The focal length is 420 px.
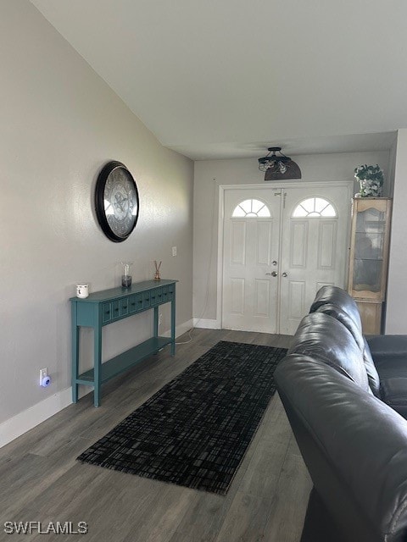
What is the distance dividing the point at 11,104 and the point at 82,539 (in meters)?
2.51

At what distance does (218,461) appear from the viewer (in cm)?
254

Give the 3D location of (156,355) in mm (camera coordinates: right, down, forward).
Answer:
(-525, 942, 4668)

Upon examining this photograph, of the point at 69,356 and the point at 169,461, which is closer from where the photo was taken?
the point at 169,461

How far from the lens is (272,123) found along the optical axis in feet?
13.6

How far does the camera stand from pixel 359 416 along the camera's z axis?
100 centimetres

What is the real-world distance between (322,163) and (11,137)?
12.3 feet

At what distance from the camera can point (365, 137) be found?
426 cm

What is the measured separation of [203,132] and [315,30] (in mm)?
1708

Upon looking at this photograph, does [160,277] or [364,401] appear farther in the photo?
[160,277]

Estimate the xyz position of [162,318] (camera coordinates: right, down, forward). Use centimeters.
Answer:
(-49, 57, 498)

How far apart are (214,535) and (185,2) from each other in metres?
3.12

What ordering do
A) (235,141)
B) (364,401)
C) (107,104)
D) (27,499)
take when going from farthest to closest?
1. (235,141)
2. (107,104)
3. (27,499)
4. (364,401)

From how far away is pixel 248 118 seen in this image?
410cm

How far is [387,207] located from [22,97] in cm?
343

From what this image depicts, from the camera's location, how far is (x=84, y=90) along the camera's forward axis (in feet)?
11.1

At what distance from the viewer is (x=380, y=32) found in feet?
9.57

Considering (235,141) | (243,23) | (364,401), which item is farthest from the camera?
(235,141)

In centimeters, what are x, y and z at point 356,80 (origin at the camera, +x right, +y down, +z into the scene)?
(125, -156, 341)

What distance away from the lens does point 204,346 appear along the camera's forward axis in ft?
16.6

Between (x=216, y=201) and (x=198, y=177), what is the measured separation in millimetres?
425

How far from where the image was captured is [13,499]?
2160mm
